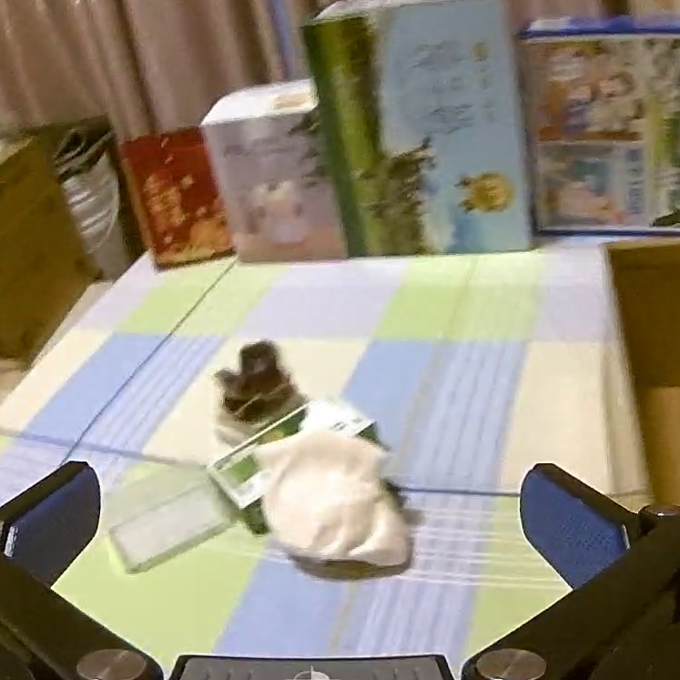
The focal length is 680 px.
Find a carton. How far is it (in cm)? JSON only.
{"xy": [658, 122], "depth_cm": 59.4}
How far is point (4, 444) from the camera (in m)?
0.593
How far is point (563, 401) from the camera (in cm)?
49.2
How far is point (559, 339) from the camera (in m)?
0.557
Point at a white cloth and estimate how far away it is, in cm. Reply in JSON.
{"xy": [329, 504], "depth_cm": 39.9}
